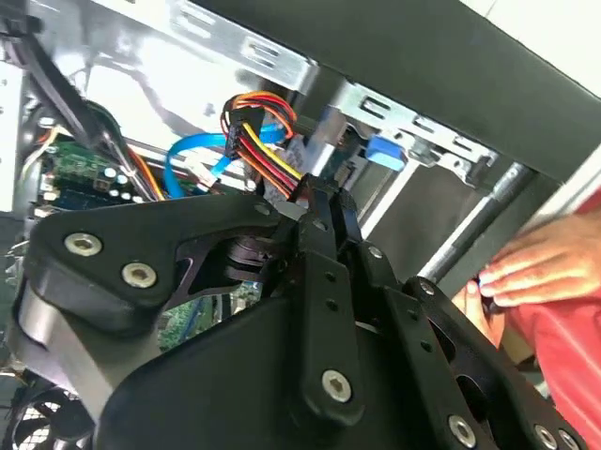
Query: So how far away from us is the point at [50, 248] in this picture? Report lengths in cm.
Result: 6.7 centimeters
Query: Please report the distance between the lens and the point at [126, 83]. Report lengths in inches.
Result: 11.0 inches
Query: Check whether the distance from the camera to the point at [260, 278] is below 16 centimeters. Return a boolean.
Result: true
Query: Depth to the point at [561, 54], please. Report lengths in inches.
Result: 12.1 inches
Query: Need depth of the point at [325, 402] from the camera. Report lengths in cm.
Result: 6.1 centimeters
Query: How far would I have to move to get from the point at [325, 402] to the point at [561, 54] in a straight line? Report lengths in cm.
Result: 37.0 centimeters
